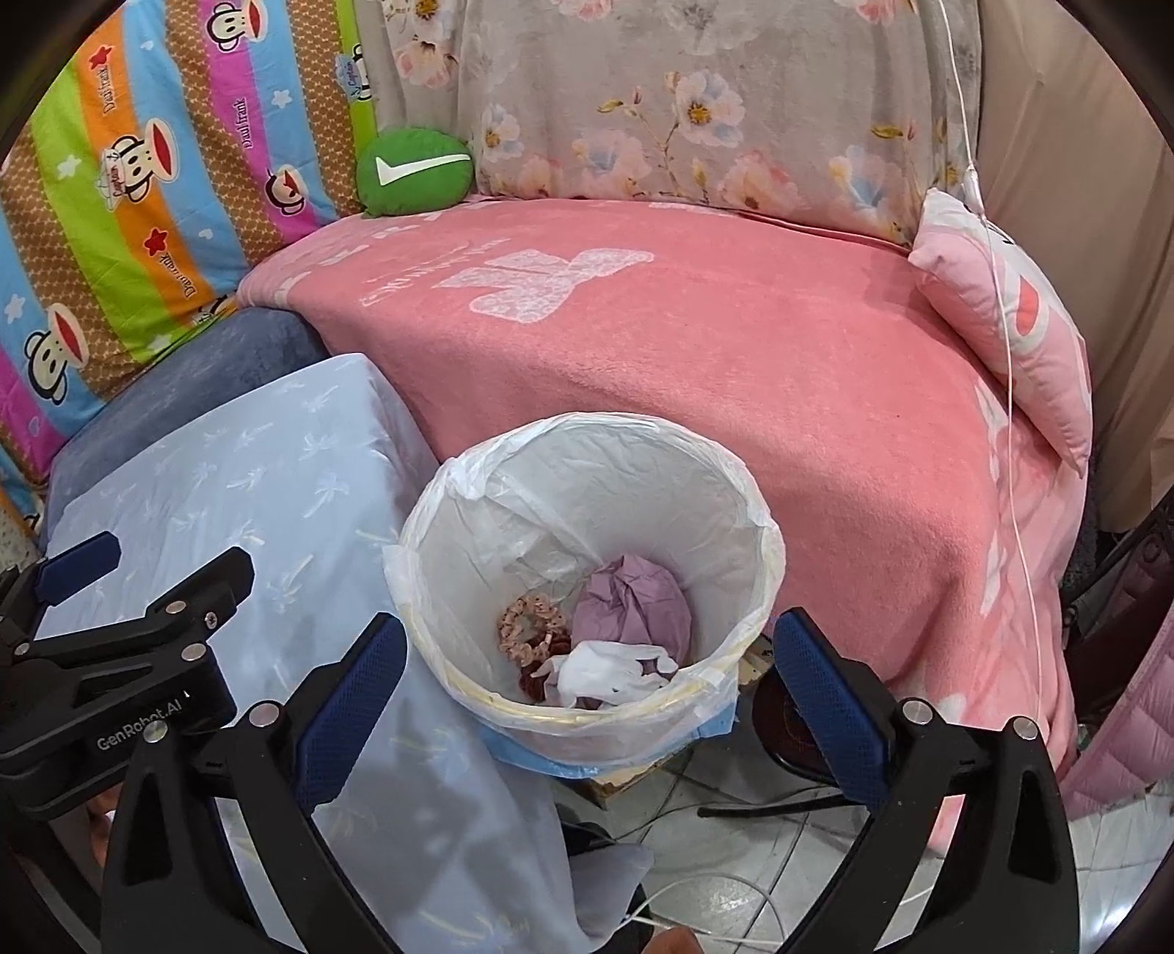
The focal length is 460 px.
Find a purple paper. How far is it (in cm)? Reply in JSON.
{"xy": [633, 601], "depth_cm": 41.7}
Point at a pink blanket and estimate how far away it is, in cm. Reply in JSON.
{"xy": [800, 349], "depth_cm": 39.2}
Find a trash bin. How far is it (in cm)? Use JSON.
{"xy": [552, 498], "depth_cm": 40.4}
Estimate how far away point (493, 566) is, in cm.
38.9
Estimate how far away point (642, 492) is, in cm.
39.9
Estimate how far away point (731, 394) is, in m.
0.345
